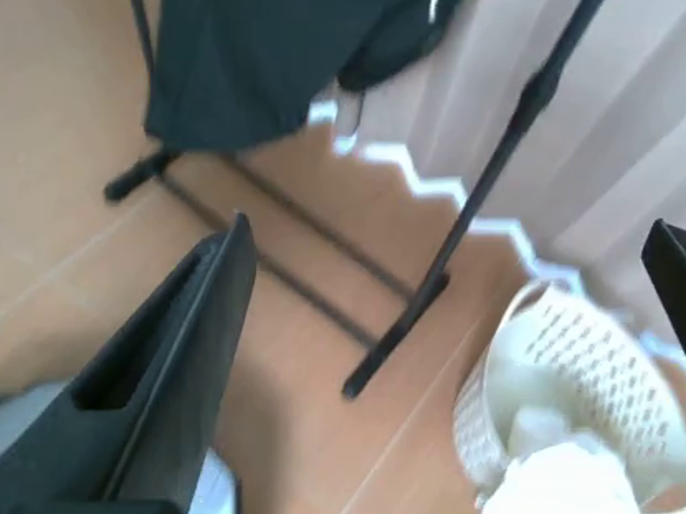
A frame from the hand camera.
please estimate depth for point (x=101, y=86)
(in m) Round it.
Roughly 1.53 metres from the viewpoint.

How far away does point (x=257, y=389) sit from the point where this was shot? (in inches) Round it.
The depth is 47 inches.

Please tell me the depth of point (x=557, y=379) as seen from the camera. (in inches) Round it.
48 inches.

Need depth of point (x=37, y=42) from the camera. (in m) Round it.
Approximately 1.57 metres.

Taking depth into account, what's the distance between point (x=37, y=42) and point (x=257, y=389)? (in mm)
Close to 1161 millimetres.

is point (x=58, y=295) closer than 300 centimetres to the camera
Yes.

